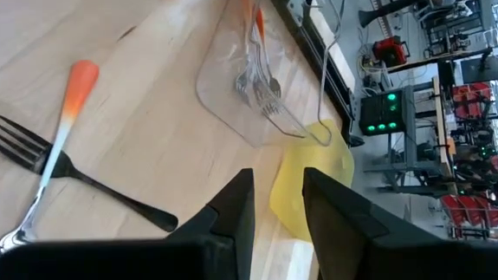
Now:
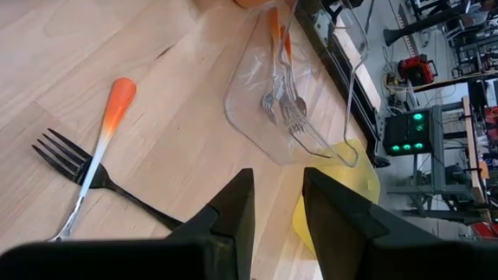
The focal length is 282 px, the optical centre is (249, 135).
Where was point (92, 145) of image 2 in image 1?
[51, 132]
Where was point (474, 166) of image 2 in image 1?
[442, 142]
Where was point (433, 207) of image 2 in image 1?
[406, 183]
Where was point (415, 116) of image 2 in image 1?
[389, 97]
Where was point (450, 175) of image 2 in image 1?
[421, 152]
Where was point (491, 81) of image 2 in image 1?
[458, 61]
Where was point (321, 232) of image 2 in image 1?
on the gripper
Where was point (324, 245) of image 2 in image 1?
on the gripper
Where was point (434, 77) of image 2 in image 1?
[406, 58]
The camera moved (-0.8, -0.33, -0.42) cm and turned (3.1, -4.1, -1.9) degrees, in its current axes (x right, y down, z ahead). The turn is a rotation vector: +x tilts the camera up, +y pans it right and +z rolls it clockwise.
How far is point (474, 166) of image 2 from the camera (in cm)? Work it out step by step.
Same point in image 1: (442, 142)
Lens distortion: small
Corrected for the turn = (442, 142) rotated by (-3.1, 4.1, 1.9) degrees = (473, 165)
Parallax in x = 473 - 474 = -1 px, too small to triangulate
Depth ≈ 272.6 cm
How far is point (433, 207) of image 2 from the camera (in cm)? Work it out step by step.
Same point in image 1: (406, 183)
Lens distortion: small
Corrected for the turn = (406, 183) rotated by (-3.1, 4.1, 1.9) degrees = (434, 207)
Parallax in x = 434 - 433 = 1 px, too small to triangulate
Depth ≈ 333.4 cm
